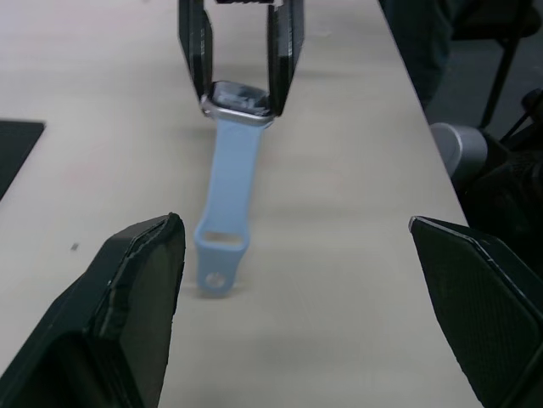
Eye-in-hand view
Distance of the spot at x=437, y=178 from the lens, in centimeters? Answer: 25.8cm from the camera.
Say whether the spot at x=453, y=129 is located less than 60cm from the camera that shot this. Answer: yes
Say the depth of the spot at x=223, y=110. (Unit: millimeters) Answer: Depth: 166mm.
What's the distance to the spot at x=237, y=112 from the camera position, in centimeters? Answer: Roughly 16.7cm.
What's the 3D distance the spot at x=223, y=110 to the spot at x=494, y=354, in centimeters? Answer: Just about 14.3cm.
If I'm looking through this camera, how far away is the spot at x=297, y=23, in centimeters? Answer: Around 15.8cm.
